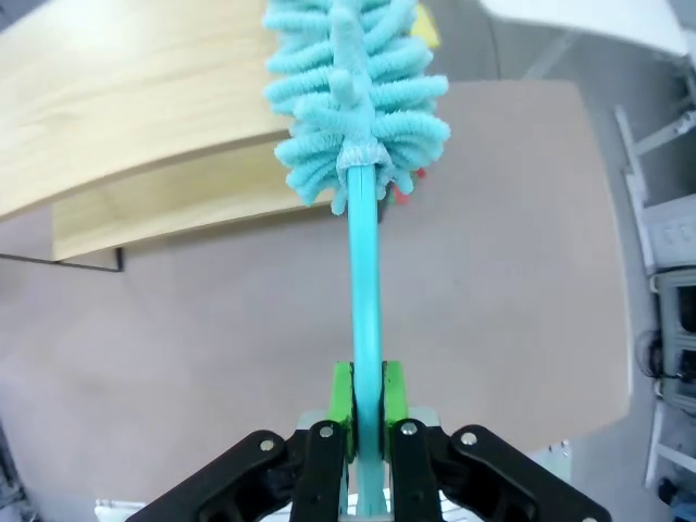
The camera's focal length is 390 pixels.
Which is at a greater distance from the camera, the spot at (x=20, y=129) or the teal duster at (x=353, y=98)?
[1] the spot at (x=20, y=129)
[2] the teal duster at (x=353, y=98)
1
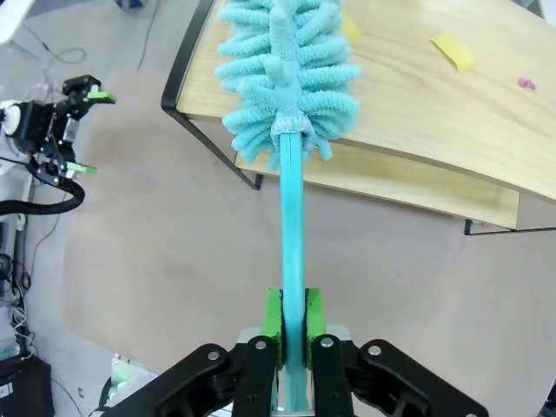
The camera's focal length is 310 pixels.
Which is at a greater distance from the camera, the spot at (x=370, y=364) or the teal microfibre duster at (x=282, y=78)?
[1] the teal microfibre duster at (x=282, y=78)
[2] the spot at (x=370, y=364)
1
